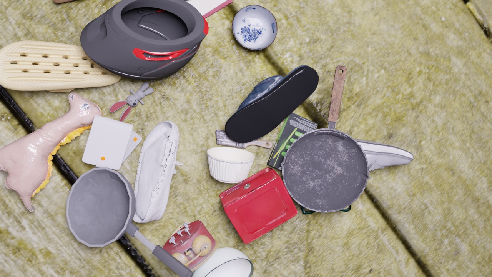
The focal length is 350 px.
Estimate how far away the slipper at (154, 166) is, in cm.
84.3
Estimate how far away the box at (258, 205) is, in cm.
86.1
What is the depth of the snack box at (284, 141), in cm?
91.6
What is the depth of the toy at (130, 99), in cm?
85.4
